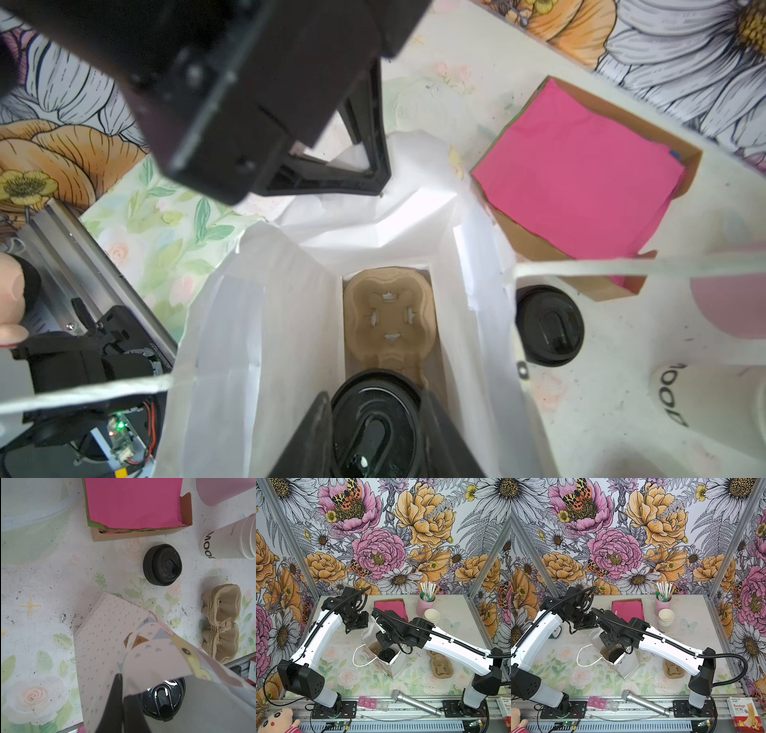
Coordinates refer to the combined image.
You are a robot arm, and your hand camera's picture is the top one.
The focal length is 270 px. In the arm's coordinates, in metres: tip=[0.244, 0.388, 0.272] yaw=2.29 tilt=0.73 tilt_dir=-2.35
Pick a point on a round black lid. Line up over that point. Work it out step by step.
Round black lid: at (373, 431)
Where the gripper would land: (389, 349)
Gap right in the picture ≈ -0.010 m
Gap up in the picture ≈ -0.045 m
Picture right, in the arm's axes = (cos(yaw), sin(yaw)) = (cos(2.29), sin(2.29)) = (-0.659, 0.752)
Picture up, in the arm's axes = (-sin(yaw), cos(yaw)) = (-0.752, -0.659)
Move = gap right × picture right + gap up × picture up = -0.010 × (-0.659, 0.752) + (-0.045) × (-0.752, -0.659) = (0.040, 0.022) m
New position = tip + move = (0.244, 0.388) + (0.040, 0.022) = (0.284, 0.410) m
Distance to move = √(0.040² + 0.022²) = 0.046 m
Lined up already (within 0.02 m)? 0.046 ≥ 0.02, so no
